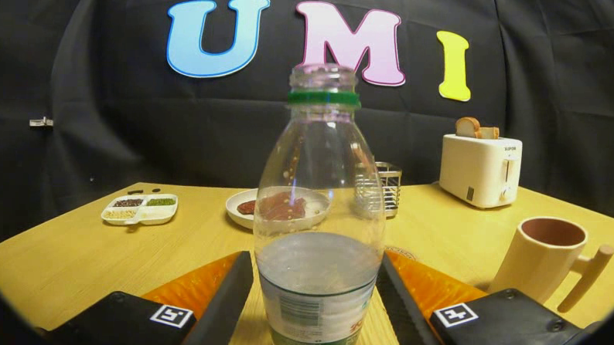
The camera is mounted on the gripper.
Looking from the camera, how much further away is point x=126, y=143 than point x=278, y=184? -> Approximately 0.504 m.
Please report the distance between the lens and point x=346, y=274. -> I'd estimate 0.109 m.
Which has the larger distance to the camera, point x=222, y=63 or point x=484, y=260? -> Point x=222, y=63 is deeper.
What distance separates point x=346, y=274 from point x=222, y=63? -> I'd say 0.663 m.
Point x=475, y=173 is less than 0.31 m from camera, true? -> no
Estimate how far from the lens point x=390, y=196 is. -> The camera is 0.449 m from point x=390, y=196.
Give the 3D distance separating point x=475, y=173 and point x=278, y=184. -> The distance is about 0.499 m.
